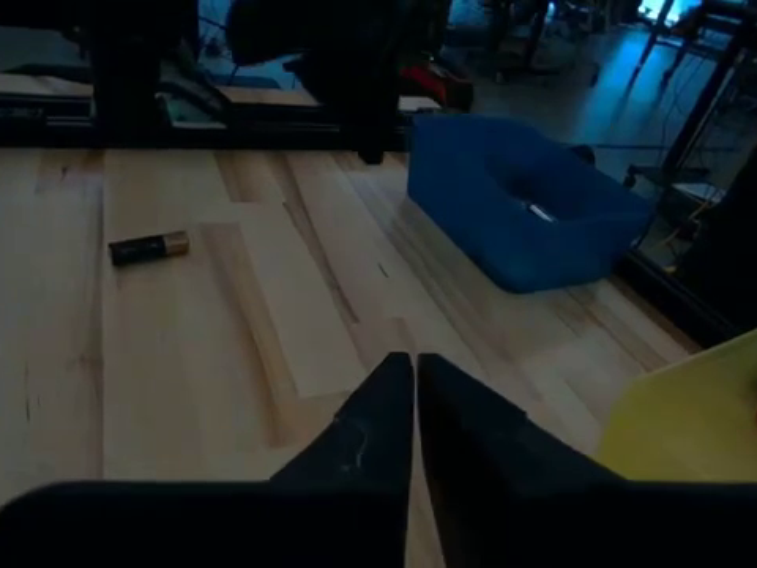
In this photo, is the dark AA battery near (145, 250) on the left or the right side of the gripper?
left

Need to move the gripper toward the yellow bin near (685, 434) — which way sideways should it go?
right

In comparison with the yellow bin near (685, 434), is the blue bin near (458, 188) positioned left or right in the photo?
left

